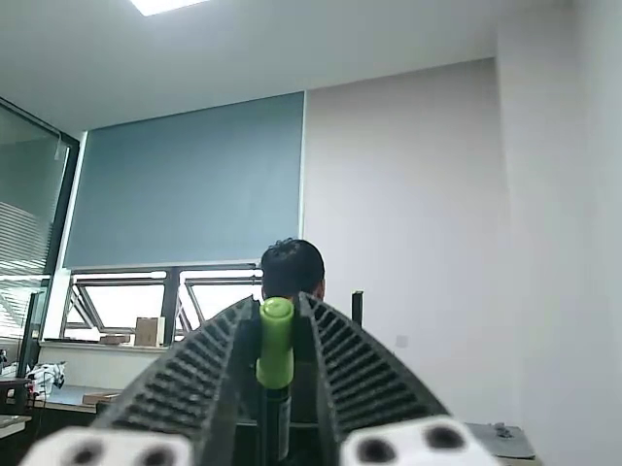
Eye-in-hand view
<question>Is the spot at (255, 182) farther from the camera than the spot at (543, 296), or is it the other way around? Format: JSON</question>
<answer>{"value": "spot at (255, 182)"}</answer>
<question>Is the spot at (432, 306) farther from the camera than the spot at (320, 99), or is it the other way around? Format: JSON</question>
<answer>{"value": "spot at (320, 99)"}</answer>
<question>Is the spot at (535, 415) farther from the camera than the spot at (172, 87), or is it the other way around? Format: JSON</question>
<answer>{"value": "spot at (172, 87)"}</answer>
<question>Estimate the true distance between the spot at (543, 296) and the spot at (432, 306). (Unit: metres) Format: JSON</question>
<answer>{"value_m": 0.42}</answer>
